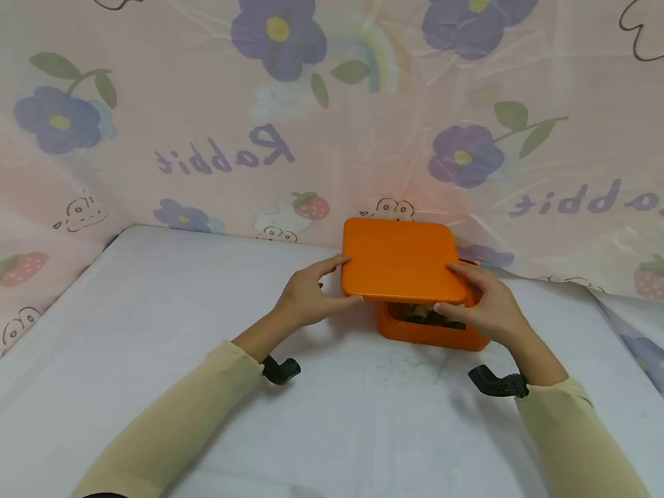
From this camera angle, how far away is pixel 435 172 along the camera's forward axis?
505 millimetres

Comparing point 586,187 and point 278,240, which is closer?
point 586,187

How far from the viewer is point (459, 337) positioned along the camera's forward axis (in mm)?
533

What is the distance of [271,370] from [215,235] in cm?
39.5

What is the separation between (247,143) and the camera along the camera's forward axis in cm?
49.9

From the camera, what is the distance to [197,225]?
0.703 m

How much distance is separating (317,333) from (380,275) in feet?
0.495

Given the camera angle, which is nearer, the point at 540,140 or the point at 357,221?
the point at 540,140

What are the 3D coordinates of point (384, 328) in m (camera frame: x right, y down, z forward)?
(0.088, 0.148, 0.542)

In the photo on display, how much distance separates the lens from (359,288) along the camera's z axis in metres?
0.549

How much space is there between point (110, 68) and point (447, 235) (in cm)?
56.8

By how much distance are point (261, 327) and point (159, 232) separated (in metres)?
0.440

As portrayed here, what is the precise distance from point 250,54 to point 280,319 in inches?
14.60

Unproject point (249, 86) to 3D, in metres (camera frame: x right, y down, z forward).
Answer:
(-0.112, -0.244, 0.433)

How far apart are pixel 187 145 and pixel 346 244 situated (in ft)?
1.040

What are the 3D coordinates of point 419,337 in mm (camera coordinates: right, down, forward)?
(144, 163, 537)

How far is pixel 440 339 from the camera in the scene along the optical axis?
535mm

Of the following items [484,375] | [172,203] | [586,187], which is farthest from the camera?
[172,203]

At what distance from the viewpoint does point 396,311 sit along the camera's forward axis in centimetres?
54.9

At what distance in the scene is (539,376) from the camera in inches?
14.48

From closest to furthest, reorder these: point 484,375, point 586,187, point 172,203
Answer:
point 484,375 < point 586,187 < point 172,203

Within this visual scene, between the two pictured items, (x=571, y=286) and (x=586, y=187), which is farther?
(x=571, y=286)

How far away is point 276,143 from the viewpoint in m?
0.501
